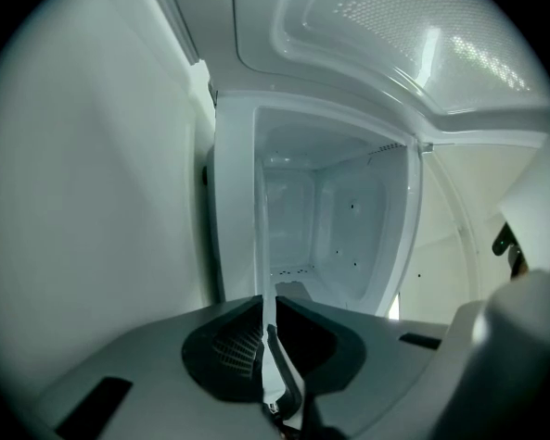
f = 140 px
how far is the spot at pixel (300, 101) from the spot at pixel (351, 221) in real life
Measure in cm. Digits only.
23.8

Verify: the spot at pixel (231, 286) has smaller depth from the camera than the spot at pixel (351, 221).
Yes

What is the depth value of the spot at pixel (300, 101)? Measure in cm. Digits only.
8.2

